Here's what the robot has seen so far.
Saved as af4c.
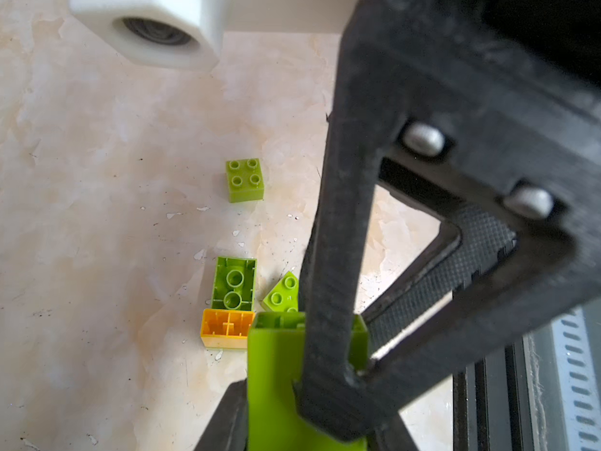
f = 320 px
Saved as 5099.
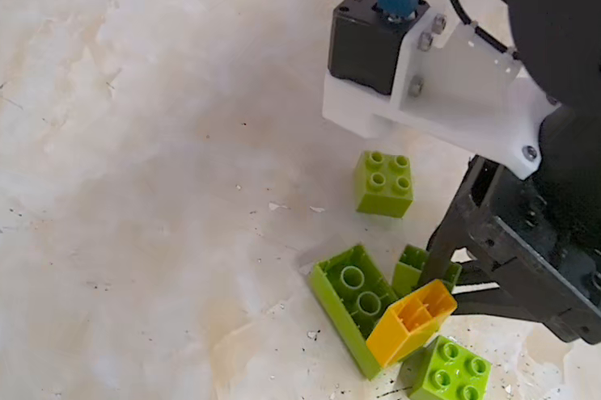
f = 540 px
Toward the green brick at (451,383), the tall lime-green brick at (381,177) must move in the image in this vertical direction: down.
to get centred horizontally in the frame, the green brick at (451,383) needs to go left.
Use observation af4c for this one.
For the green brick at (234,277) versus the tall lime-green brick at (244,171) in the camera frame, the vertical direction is down.
